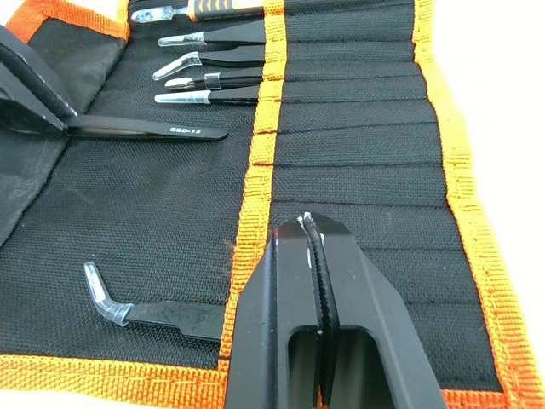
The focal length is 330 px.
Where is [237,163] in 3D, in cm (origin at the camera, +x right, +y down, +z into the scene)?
(-1.4, -1.5, 12.8)

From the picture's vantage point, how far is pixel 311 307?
0.06 m

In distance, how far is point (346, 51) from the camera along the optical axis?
15.8 cm

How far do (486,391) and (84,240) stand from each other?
12.7 centimetres

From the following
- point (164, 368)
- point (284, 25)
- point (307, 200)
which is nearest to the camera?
point (164, 368)

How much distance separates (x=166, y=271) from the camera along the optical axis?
104mm

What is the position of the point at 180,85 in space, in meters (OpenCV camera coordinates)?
(-0.044, -0.056, 0.160)

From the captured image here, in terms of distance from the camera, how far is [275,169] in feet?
0.39

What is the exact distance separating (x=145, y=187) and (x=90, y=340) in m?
0.06

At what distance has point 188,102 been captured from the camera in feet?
0.51

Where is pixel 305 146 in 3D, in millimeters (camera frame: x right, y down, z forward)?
(12, -20, 123)

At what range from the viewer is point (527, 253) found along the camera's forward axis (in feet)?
0.31

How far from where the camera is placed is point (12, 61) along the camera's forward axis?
12.8 centimetres

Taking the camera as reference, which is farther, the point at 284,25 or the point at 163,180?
the point at 284,25

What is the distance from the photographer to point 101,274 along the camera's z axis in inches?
4.21

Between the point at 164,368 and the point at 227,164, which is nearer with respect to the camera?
the point at 164,368

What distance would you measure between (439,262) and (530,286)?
0.02 m

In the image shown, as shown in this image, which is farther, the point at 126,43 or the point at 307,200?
the point at 126,43

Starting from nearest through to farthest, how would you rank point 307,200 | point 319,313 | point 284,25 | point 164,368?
point 319,313, point 164,368, point 307,200, point 284,25

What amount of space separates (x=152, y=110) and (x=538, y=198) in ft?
0.51

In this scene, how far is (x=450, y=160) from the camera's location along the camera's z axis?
11.6cm

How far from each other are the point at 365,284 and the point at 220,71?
13.3 centimetres
